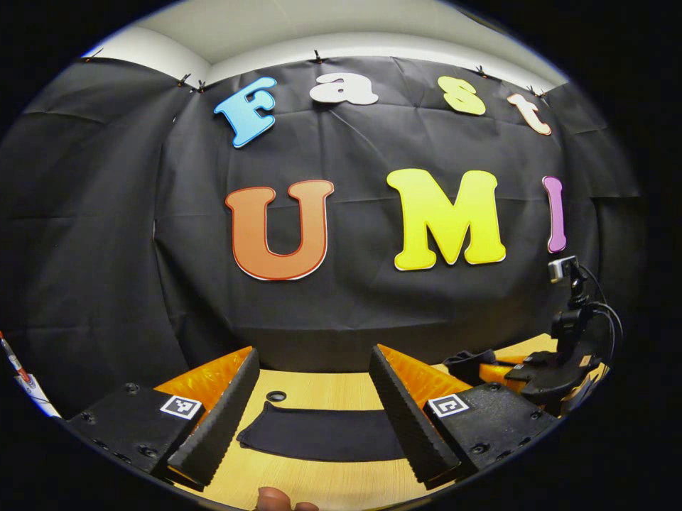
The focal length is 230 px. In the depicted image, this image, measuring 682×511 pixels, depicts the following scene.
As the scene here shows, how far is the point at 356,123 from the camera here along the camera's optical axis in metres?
0.60

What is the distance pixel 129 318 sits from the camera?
458 mm

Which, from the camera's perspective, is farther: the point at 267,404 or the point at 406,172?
the point at 406,172

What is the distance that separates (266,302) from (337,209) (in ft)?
1.16

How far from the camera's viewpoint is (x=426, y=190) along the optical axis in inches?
23.00

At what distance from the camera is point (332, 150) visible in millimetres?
610

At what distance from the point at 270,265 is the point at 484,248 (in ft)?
2.07

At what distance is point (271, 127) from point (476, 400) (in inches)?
32.89

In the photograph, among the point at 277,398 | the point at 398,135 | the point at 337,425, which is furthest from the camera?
the point at 398,135

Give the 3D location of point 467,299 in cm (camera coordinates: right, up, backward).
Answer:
(38.0, -14.6, -59.3)

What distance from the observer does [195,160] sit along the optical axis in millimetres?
600

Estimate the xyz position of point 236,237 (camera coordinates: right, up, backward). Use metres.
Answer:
(-0.300, 0.061, -0.608)

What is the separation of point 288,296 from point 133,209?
613 mm

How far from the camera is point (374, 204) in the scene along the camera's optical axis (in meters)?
0.60

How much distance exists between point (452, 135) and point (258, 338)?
0.95 m

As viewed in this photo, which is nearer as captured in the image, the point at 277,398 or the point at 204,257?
the point at 277,398

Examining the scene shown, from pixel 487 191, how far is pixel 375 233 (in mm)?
406

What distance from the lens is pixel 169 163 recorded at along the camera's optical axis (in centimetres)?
57.5

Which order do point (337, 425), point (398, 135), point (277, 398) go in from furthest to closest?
point (398, 135)
point (277, 398)
point (337, 425)

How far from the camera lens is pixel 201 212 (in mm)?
608

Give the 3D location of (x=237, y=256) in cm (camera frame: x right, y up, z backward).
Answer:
(-29.7, -0.3, -60.7)

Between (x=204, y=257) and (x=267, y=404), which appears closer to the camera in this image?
(x=267, y=404)

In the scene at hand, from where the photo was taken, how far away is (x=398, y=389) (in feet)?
0.28
